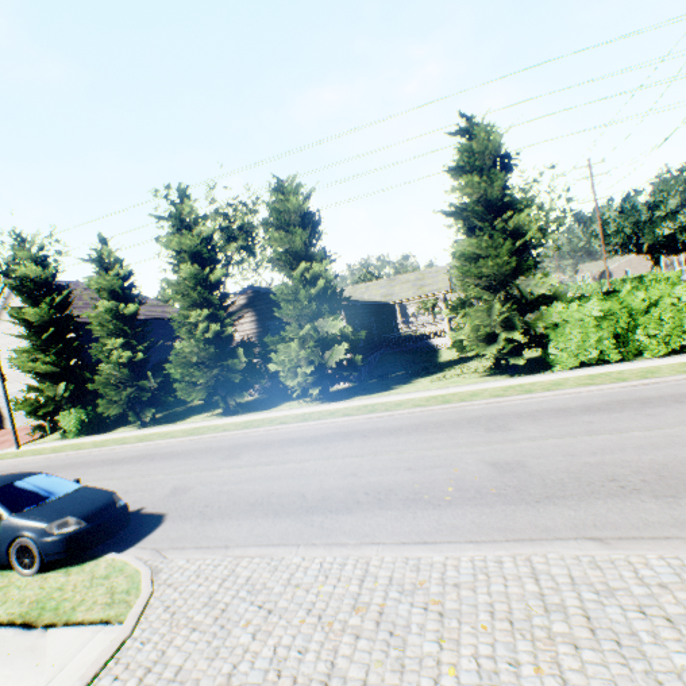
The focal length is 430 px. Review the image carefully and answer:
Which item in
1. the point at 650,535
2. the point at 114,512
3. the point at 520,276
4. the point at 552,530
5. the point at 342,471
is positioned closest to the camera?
the point at 650,535

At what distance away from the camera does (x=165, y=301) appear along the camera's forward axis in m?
67.5

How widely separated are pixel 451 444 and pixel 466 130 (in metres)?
13.5

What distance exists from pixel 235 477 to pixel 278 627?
6.66 metres

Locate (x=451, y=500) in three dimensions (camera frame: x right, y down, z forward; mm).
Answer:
(1903, 2793, 7718)

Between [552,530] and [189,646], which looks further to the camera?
[552,530]

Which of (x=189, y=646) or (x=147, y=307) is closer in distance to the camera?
(x=189, y=646)

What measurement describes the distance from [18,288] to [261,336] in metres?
14.1

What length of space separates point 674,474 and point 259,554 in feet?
22.5

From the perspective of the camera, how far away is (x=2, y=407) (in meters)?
33.1

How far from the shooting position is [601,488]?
285 inches

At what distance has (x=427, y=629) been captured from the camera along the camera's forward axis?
4.60m

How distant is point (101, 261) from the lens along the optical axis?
76.8 ft

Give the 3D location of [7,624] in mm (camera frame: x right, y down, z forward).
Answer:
(-4901, 4104, 5946)

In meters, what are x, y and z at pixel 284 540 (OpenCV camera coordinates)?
(-1.02, 3.36, 7.22)

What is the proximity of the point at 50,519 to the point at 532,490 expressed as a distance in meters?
8.59

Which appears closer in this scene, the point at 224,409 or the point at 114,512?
the point at 114,512

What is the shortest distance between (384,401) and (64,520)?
12001 millimetres

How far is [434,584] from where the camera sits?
17.7 ft

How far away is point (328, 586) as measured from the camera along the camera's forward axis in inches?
224

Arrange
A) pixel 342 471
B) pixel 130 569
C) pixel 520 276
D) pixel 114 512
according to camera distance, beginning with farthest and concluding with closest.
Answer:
pixel 520 276
pixel 342 471
pixel 114 512
pixel 130 569

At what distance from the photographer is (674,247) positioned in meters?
62.0

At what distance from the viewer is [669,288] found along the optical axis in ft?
52.9
